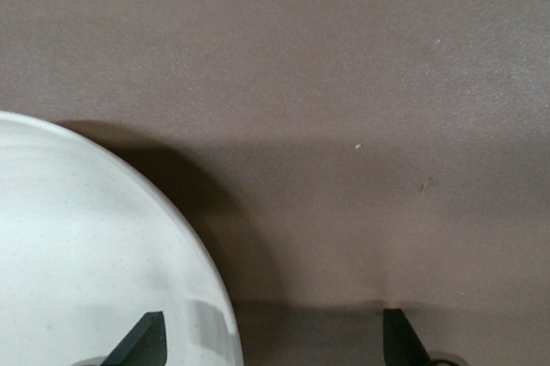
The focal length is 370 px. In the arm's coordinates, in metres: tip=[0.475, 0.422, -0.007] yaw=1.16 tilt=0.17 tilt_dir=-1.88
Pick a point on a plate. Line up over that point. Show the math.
Plate: pixel (94, 252)
Going straight down, the gripper lands at: (275, 316)
Gap right in the picture: about -0.074 m
Gap up in the picture: about 0.032 m
Picture right, in the arm's axes = (cos(yaw), sin(yaw)) = (cos(1.16), sin(1.16)) = (0.399, 0.917)
Picture up, in the arm's axes = (-sin(yaw), cos(yaw)) = (-0.917, 0.399)
Move = gap right * picture right + gap up * picture up = -0.074 * (0.399, 0.917) + 0.032 * (-0.917, 0.399) = (-0.059, -0.055) m
Goal = tip + move = (0.475, 0.422) + (-0.059, -0.055) = (0.416, 0.367) m
Distance to move = sqrt((-0.059)^2 + (-0.055)^2) = 0.081 m
Lined up before the move (within 0.02 m)? 0.081 >= 0.02, so no
